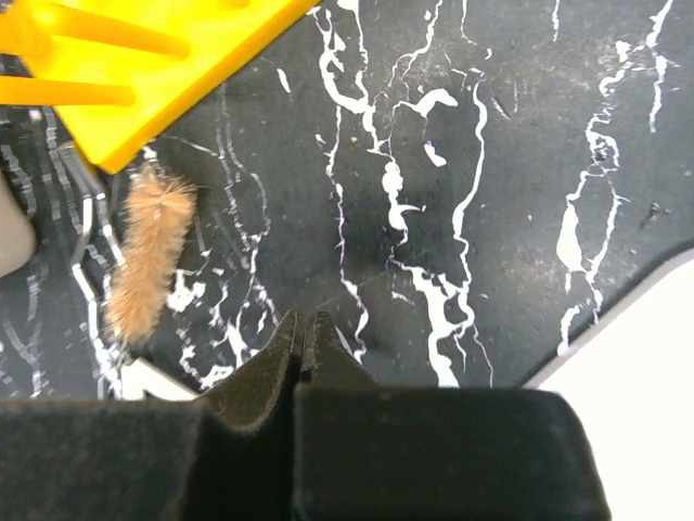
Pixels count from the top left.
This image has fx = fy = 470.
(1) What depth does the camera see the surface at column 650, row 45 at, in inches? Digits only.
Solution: 6.5
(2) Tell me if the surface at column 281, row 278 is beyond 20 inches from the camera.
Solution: no
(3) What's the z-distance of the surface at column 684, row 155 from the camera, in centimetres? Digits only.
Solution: 17.4
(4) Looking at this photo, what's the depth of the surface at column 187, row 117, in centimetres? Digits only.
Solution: 20.8
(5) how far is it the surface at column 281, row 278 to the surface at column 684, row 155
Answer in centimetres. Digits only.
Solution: 16.7
